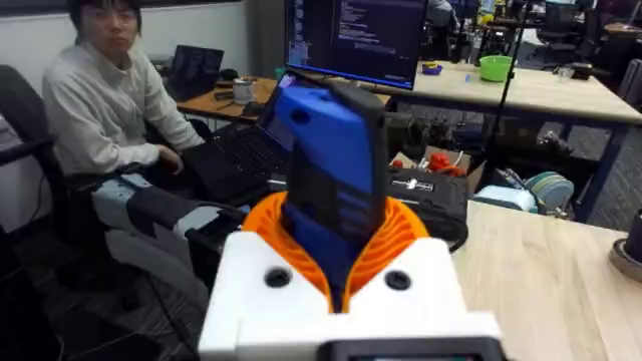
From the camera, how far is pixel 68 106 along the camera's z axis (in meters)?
1.153

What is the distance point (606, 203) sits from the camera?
241.6cm

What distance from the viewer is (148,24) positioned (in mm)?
2296

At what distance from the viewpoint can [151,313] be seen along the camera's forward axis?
151.1cm

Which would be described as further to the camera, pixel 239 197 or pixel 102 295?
pixel 102 295

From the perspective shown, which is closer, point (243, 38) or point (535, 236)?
point (535, 236)

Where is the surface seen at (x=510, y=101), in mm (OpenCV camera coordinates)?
(950, -380, 1891)

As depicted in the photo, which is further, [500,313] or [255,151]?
[255,151]

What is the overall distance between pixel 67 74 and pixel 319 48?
2.987 feet

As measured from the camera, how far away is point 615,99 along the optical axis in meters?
2.017

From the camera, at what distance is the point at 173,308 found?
155.2 centimetres

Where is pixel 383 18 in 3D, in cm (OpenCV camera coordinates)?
(21.7, -58.7, 137.2)

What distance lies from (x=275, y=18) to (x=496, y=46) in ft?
5.690

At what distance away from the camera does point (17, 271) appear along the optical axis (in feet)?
3.489

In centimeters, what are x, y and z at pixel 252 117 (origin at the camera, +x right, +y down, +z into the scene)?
(-30.5, -24.0, 152.8)

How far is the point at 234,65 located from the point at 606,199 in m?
2.964

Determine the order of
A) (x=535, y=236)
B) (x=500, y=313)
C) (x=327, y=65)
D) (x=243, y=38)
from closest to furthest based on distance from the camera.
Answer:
(x=500, y=313) < (x=535, y=236) < (x=327, y=65) < (x=243, y=38)

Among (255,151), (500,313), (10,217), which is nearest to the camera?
(500,313)

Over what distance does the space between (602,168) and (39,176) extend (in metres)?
2.908

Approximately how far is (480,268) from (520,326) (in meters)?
0.124

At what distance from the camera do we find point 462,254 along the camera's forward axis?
673 mm

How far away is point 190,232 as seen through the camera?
39.7 cm

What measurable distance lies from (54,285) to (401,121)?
7.463 ft
